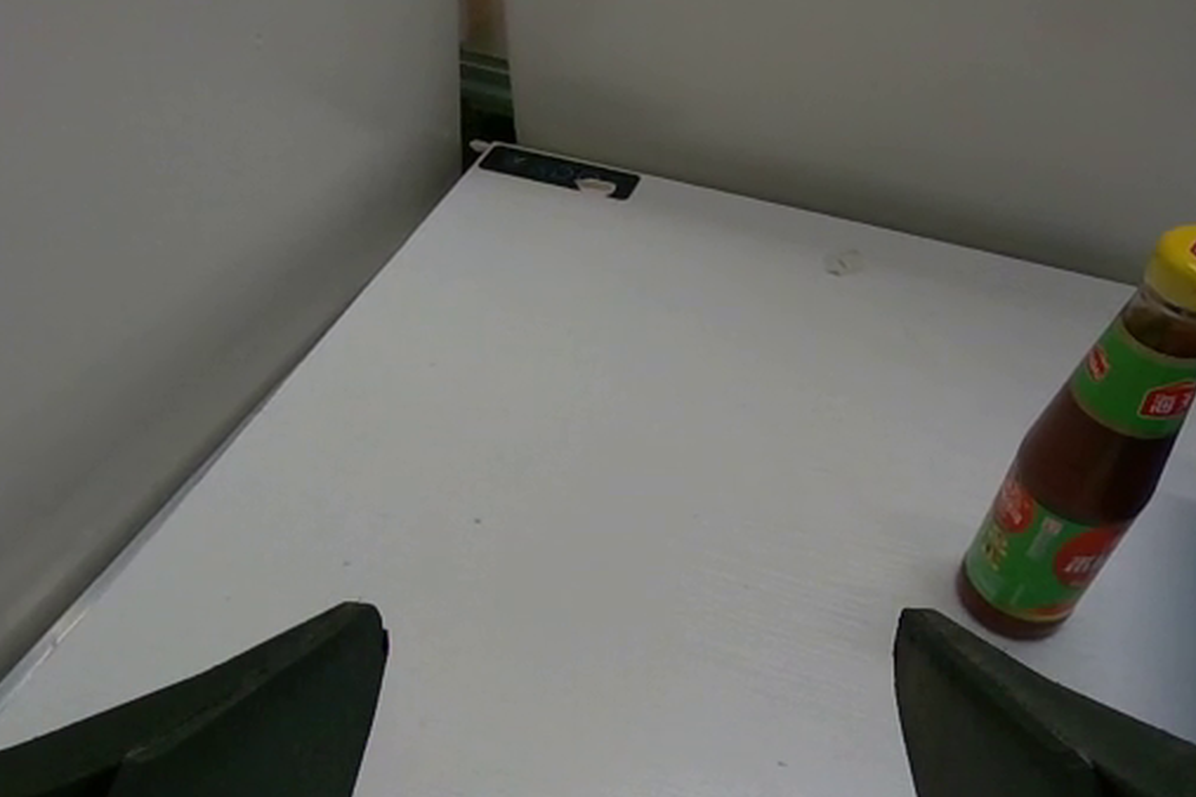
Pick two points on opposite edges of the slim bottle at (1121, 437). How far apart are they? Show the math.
Physical size ≈ 4.7 cm
Edge pixels: (1057, 393), (1164, 467)
Apparent size = √((1164 - 1057)² + (467 - 393)²) = 130 px
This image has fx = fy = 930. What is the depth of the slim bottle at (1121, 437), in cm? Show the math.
Distance from the camera = focal length × physical size / apparent size = 930 × 4.7 / 130 = 33.6 cm
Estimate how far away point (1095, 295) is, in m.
0.594
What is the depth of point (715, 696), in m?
0.392
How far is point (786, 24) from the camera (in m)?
0.580
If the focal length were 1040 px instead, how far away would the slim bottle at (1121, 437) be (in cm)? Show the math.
Distance from the camera = focal length × physical size / apparent size = 1040 × 4.7 / 130 = 37.6 cm
